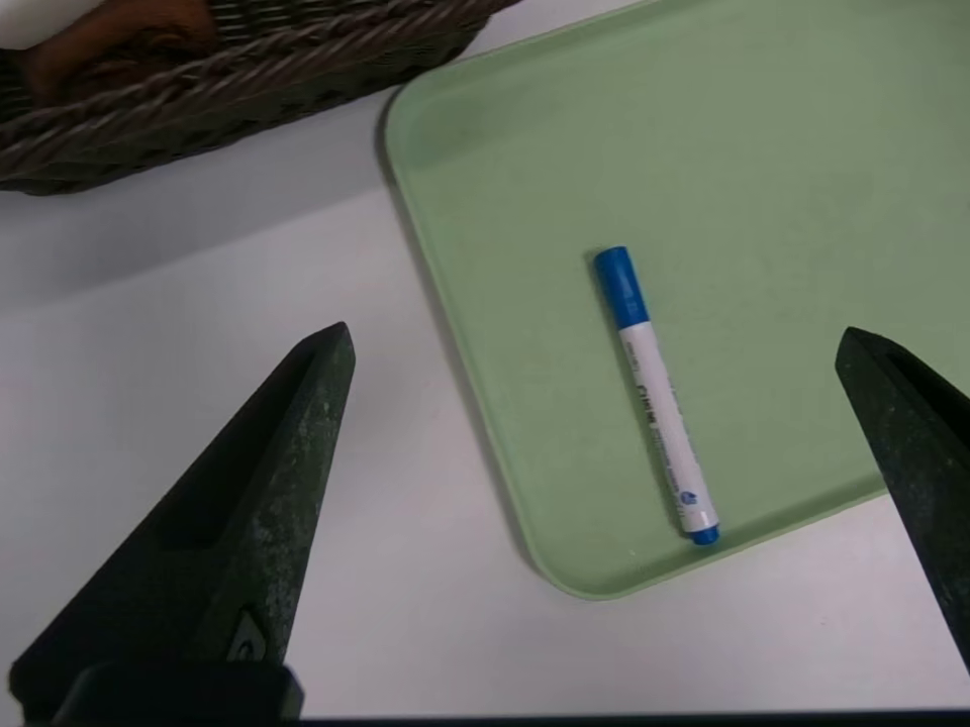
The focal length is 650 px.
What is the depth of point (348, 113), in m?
0.332
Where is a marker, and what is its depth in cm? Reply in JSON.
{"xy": [656, 395], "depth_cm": 30.3}
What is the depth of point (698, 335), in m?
0.321
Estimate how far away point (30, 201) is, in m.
0.324
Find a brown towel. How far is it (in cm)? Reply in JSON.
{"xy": [120, 31], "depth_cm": 26.1}
